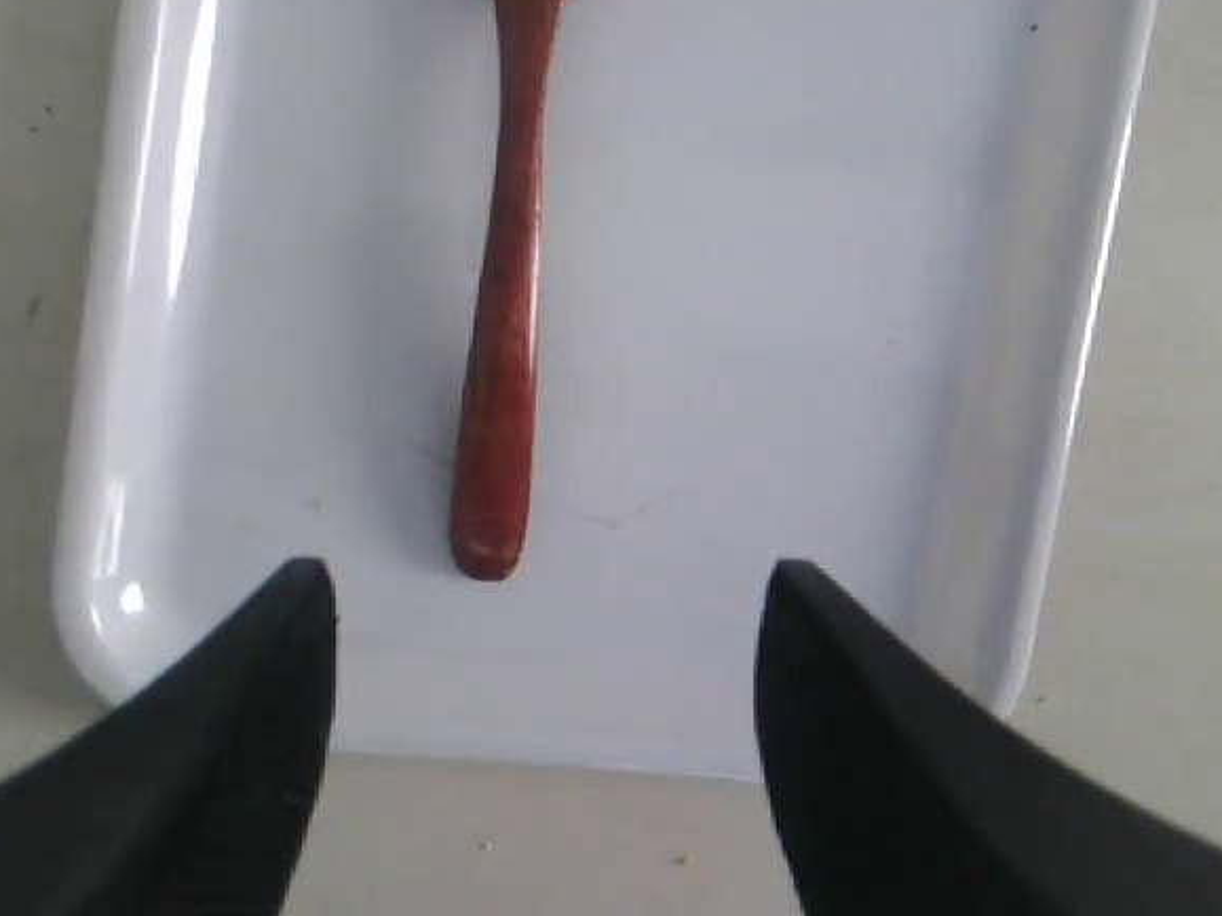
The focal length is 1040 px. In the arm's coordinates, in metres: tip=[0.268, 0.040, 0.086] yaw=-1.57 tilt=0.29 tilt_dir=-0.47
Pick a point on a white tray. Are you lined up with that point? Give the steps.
White tray: at (841, 125)
Spot straight below the gripper: (490, 478)
Gap right in the image ~ 0.073 m
Gap up in the image ~ 0.074 m
Image right, in the arm's axes = (cos(yaw), sin(yaw)) = (cos(-1.57), sin(-1.57)) = (0.001, -1.000)
Image up, in the arm's axes = (-sin(yaw), cos(yaw)) = (1.000, 0.001)
Move = gap right * image right + gap up * image up = 0.073 * (0.001, -1.000) + 0.074 * (1.000, 0.001) = (0.074, -0.073) m
New position = tip + move = (0.268, 0.040) + (0.074, -0.073) = (0.342, -0.033) m
Distance to move = sqrt(0.074**2 + (-0.073)**2) = 0.104 m
Lined up (within 0.02 m)? 0.104 >= 0.02, so no
